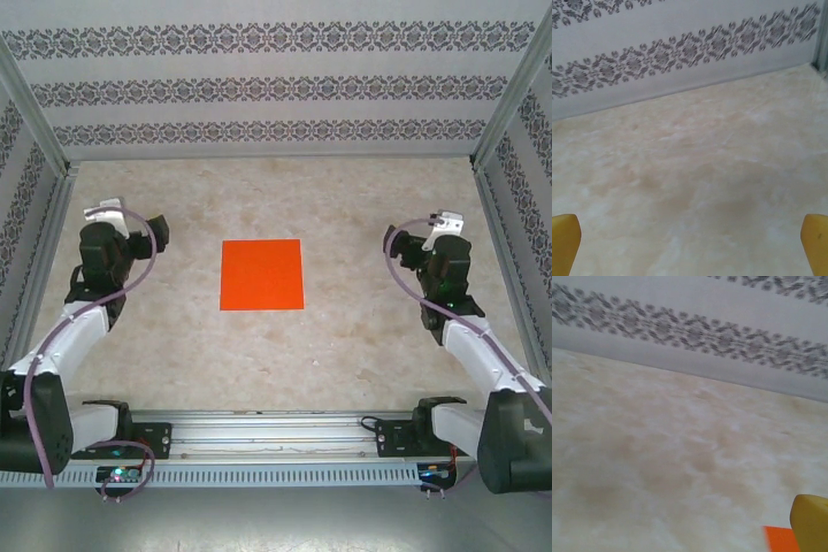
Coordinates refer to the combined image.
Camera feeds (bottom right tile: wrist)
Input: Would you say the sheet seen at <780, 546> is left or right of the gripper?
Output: Right, I think.
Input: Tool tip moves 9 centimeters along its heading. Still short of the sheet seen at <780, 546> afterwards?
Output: yep
